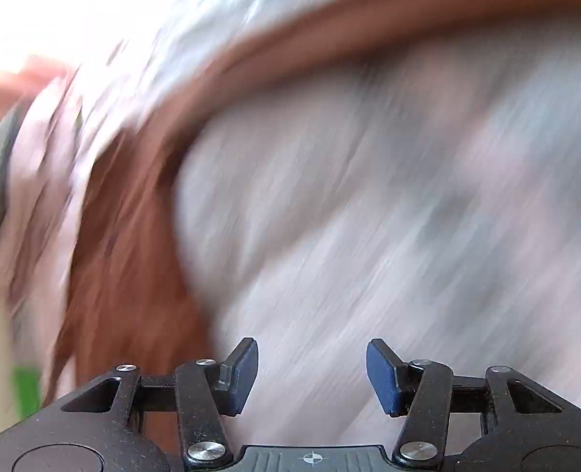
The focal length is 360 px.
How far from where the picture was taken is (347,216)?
20.1 cm

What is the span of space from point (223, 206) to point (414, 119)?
0.157 meters

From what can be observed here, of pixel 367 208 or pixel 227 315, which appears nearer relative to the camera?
pixel 367 208

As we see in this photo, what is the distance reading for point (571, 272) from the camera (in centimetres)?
11.4

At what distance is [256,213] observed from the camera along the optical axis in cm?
25.1

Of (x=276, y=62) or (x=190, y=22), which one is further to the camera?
(x=190, y=22)

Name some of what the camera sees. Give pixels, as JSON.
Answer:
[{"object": "garment", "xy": [130, 236]}]

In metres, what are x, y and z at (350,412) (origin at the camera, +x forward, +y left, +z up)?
(0.166, -0.030, -0.090)

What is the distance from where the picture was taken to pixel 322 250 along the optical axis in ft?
0.682

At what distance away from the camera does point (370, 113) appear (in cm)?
20.3

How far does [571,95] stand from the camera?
124 millimetres

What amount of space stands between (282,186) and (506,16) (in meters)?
0.180

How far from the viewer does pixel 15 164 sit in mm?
718

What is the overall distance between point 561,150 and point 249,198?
7.92 inches

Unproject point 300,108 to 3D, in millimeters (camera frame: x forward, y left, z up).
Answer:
(243, -6, 90)

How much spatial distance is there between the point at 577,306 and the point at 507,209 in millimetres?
54

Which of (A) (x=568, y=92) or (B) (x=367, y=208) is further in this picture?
(B) (x=367, y=208)

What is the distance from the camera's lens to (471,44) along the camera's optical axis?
0.536 ft
